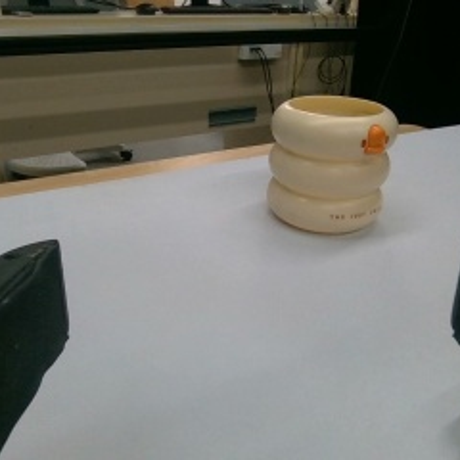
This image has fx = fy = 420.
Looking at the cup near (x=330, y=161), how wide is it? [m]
Looks like 0.095 m.
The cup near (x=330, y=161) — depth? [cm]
About 32.1 cm.
